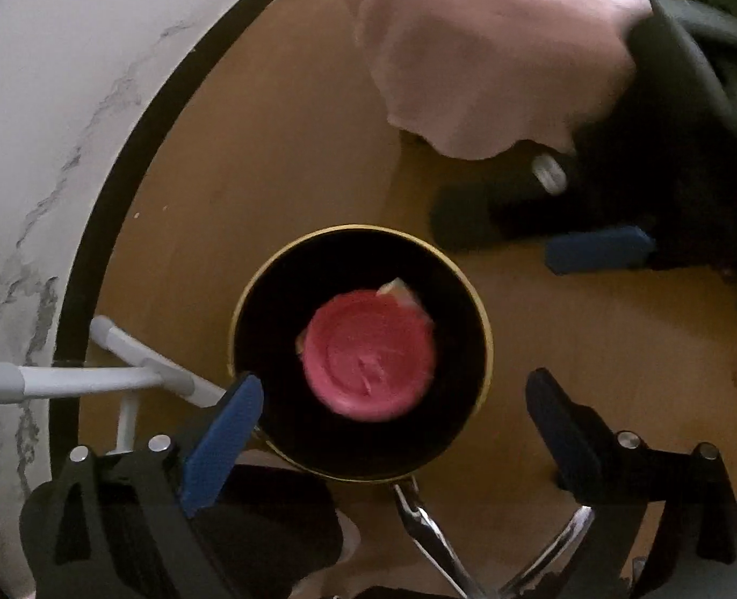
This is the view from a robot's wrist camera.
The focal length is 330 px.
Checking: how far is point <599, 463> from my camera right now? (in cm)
Point <599, 463> sits about 5.7 cm away.
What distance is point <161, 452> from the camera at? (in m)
Maybe 0.063 m.
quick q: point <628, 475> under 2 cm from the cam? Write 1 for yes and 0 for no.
0
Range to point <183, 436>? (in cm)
Estimated at 7.2 cm.
